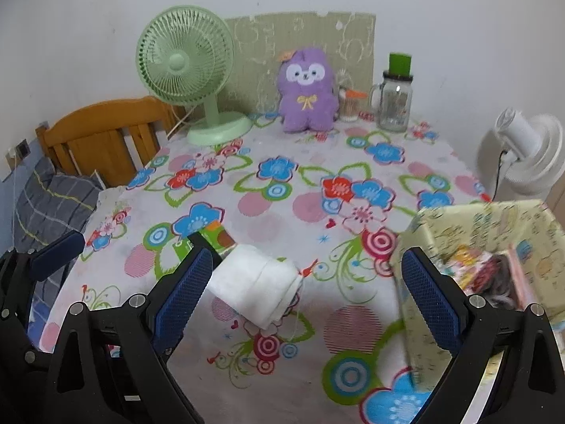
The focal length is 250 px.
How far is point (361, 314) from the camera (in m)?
0.221
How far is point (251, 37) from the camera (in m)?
0.554
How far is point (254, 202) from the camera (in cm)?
37.1
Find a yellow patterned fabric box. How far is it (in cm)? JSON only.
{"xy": [487, 236], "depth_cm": 21.6}
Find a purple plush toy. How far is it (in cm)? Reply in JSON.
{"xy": [309, 103], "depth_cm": 52.8}
